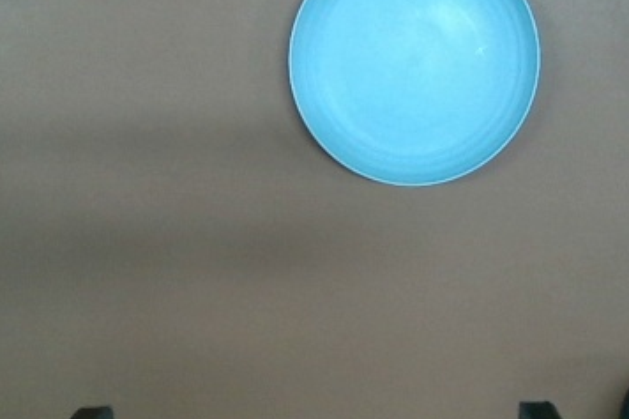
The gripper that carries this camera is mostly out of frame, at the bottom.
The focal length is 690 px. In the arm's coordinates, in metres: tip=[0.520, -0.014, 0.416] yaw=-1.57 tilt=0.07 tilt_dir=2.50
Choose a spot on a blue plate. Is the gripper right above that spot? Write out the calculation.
Blue plate: at (416, 60)
Spot straight below the gripper: (368, 149)
Error right in the picture ≈ 0.040 m
Error up in the picture ≈ 0.072 m
Picture right, in the arm's axes = (cos(yaw), sin(yaw)) = (cos(-1.57), sin(-1.57)) = (0.001, -1.000)
Picture up, in the arm's axes = (-sin(yaw), cos(yaw)) = (1.000, 0.001)
Move = error right · picture right + error up · picture up = 0.040 · (0.001, -1.000) + 0.072 · (1.000, 0.001) = (0.072, -0.040) m
Goal = tip + move = (0.520, -0.014) + (0.072, -0.040) = (0.592, -0.054) m
Length of the move = √(0.072² + (-0.040)²) = 0.082 m
Lined up (within 0.02 m)? 0.082 ≥ 0.02, so no
